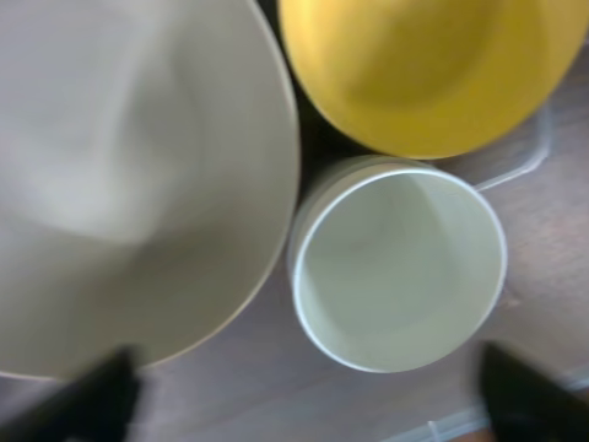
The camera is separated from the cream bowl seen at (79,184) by 199 millimeters.
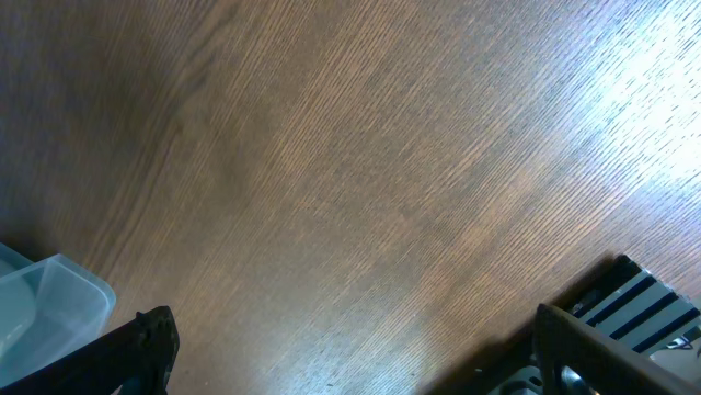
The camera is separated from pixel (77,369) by 63 millimeters.
